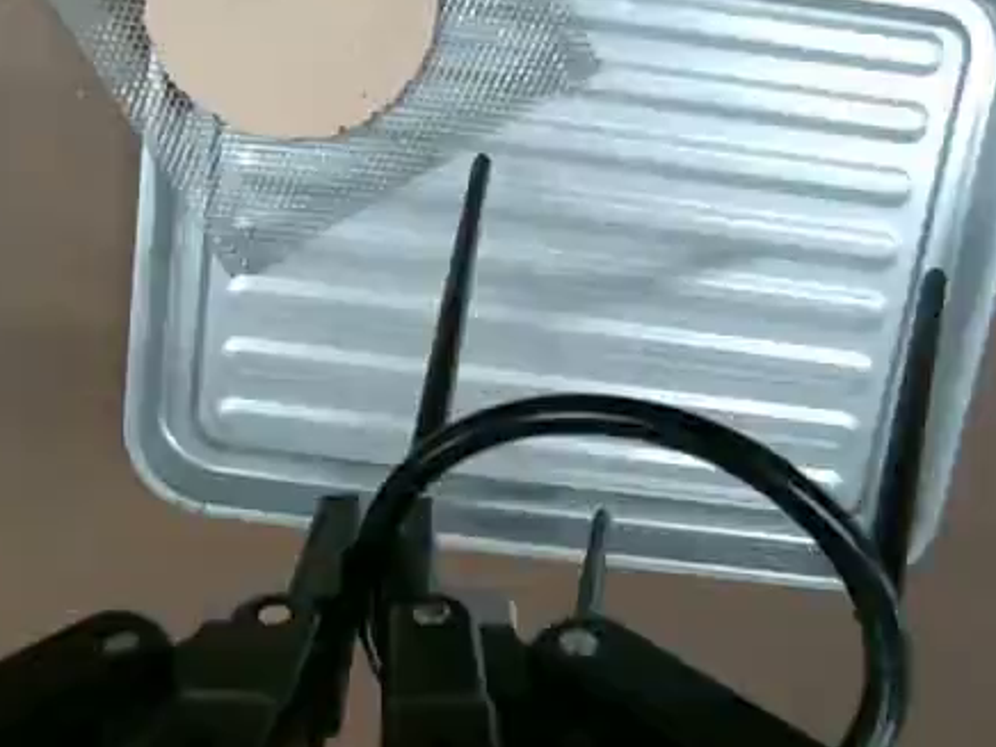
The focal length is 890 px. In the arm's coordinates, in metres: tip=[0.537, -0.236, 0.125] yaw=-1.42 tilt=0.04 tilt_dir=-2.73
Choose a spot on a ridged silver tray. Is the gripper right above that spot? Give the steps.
Ridged silver tray: pixel (805, 124)
Spot straight below the gripper: (402, 350)
Offset right in the picture ≈ 0.122 m
Offset up in the picture ≈ 0.070 m
Picture right, in the arm's axes = (cos(yaw), sin(yaw)) = (cos(-1.42), sin(-1.42)) = (0.150, -0.989)
Picture up, in the arm's axes = (-sin(yaw), cos(yaw)) = (0.989, 0.150)
Move = offset right × picture right + offset up × picture up = 0.122 × (0.150, -0.989) + 0.070 × (0.989, 0.150) = (0.088, -0.110) m
Target = tip + move = (0.537, -0.236) + (0.088, -0.110) = (0.625, -0.346) m
Length of the move = √(0.088² + (-0.110)²) = 0.141 m
Lined up (within 0.02 m)? 0.141 ≥ 0.02, so no
